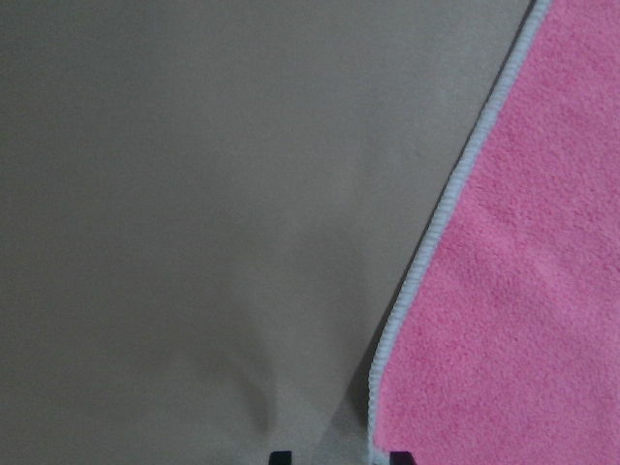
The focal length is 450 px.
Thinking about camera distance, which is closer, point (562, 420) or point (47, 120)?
point (47, 120)

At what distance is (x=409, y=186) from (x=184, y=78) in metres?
0.10

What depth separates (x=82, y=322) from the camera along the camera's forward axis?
161mm

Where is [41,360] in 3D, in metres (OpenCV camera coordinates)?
(-0.095, 0.045, 0.159)

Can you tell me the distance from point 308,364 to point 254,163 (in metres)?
0.08

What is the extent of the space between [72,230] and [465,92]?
0.530 feet

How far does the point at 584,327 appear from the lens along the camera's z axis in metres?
0.20

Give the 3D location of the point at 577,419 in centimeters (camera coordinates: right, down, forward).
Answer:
(12.0, 8.3, 20.0)

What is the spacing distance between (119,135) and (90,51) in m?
0.03

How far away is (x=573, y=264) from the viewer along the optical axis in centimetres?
19.7

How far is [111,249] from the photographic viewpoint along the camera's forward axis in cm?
16.2

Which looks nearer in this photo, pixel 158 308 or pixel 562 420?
pixel 158 308

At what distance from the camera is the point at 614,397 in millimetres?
203

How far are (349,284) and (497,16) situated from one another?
128 mm

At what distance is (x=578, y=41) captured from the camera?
7.67 inches

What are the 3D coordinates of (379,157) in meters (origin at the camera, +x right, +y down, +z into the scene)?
(0.028, -0.031, 0.180)

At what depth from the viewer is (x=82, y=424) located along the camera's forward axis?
16.2 cm

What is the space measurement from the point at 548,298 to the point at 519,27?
0.12 meters

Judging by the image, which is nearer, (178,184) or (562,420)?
(178,184)

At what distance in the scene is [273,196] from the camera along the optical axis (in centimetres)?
17.3

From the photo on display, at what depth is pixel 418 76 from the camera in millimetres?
182
